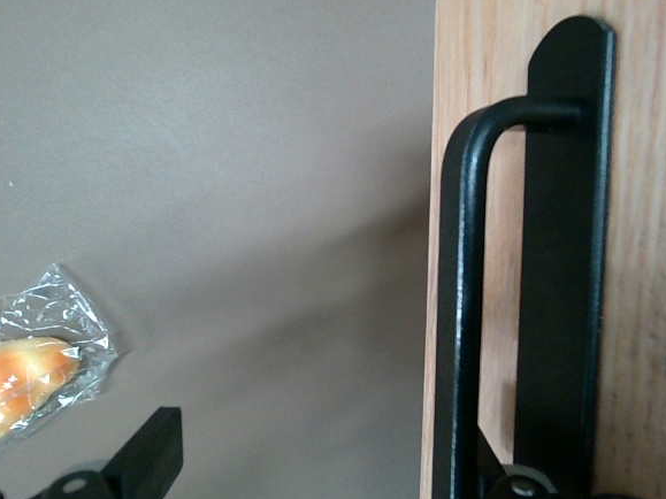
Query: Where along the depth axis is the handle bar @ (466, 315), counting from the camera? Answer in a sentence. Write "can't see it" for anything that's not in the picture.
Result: In camera coordinates, the handle bar @ (466, 315) has a depth of 9.6 centimeters.
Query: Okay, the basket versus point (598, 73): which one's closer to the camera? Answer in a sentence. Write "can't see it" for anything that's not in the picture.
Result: can't see it
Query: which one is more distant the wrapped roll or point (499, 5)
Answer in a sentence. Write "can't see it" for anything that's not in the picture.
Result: Between the wrapped roll and point (499, 5), the greater distance from the camera belongs to the wrapped roll.
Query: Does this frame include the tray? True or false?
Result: false
